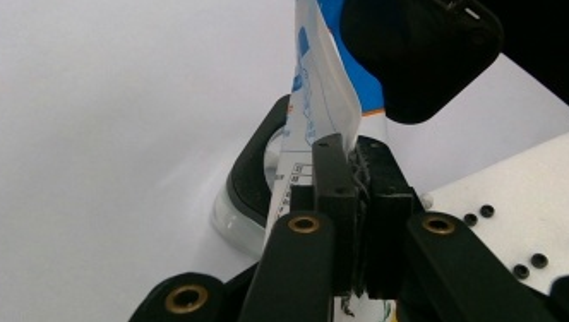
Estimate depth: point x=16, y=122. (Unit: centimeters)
The depth is 23.5 centimeters.
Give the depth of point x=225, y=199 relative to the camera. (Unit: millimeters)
It's about 208 millimeters away.
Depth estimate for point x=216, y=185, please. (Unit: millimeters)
That's 256 millimeters.
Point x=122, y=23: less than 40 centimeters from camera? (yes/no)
yes
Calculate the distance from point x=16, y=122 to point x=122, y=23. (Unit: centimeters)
About 10.1 centimeters.
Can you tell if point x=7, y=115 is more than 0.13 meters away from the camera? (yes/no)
yes
